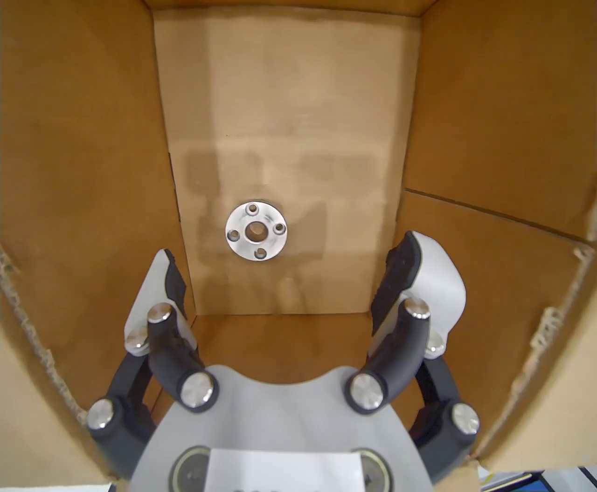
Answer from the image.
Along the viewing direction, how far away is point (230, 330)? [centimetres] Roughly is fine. 24 cm.
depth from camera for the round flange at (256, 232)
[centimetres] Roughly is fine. Its depth is about 21 cm.
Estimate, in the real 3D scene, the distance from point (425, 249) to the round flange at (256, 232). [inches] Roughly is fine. Around 6 in.
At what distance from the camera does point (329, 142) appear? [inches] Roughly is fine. Looks like 8 in.
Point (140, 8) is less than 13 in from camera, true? yes
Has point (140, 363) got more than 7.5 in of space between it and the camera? no
